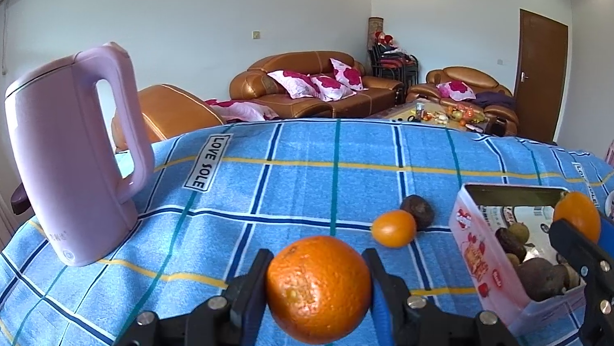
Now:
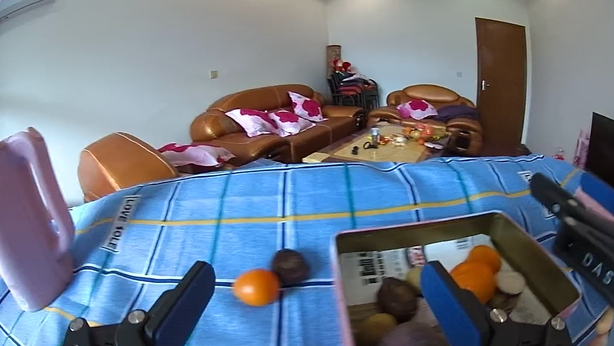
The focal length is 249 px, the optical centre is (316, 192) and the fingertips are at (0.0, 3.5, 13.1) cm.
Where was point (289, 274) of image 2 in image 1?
[422, 218]
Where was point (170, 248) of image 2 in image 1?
[281, 187]
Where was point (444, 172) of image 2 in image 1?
[521, 150]
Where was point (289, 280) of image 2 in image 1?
[421, 224]
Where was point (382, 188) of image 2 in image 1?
[479, 154]
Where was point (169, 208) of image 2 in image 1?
[273, 148]
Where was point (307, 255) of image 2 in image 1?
[428, 203]
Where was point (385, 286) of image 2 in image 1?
[502, 234]
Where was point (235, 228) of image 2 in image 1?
[354, 172]
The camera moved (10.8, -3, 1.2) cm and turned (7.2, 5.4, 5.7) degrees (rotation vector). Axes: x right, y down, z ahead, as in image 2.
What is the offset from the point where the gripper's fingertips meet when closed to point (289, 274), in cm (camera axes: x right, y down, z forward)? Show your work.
In image 1: (422, 218)
Lens distortion: too large to triangulate
Estimated depth: about 21.5 cm
Right of the camera: about -2.5 cm
Down from the camera: about 7.4 cm
From the fingertips = (right, down, depth) - fingertips = (-2.5, 7.4, 21.5) - (0.0, 3.5, 13.1) = (-2.5, 3.9, 8.4) cm
If I closed now, would that point be between the fingertips? no
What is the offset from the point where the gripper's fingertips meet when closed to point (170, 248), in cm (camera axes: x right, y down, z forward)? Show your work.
In image 1: (281, 187)
Lens distortion: too large to triangulate
Estimated depth: about 24.6 cm
Right of the camera: about -16.9 cm
Down from the camera: about 6.5 cm
From the fingertips = (right, down, depth) - fingertips = (-16.9, 6.5, 24.6) - (0.0, 3.5, 13.1) = (-16.9, 3.0, 11.5) cm
If I closed now, would that point be between the fingertips? no
